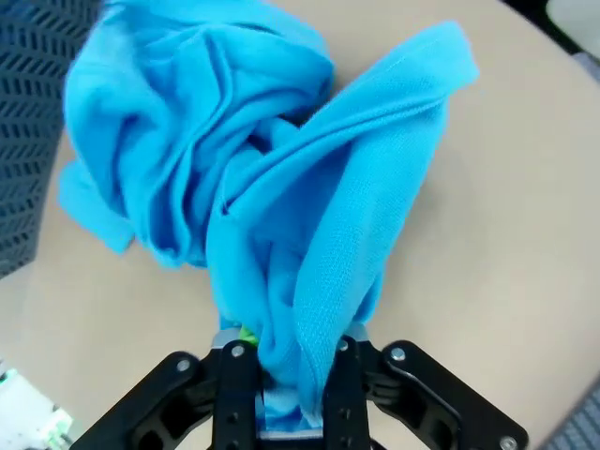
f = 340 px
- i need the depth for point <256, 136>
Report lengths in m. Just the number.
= 0.164
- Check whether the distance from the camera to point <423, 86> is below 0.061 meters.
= No.
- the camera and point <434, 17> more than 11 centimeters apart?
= Yes.
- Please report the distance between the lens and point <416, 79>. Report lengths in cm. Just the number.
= 10.5
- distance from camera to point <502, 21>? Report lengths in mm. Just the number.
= 189
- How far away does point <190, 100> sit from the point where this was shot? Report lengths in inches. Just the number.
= 5.8
